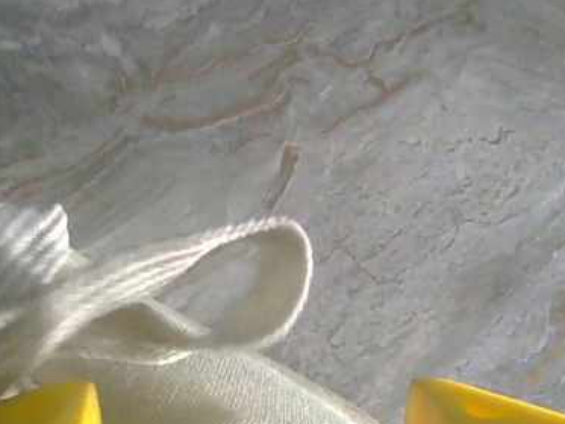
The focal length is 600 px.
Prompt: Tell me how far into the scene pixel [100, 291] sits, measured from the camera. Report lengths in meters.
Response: Approximately 0.095 m.

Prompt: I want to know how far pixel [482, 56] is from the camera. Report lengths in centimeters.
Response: Its depth is about 23.6 cm.

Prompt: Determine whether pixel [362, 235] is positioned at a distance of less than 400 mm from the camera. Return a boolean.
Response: True

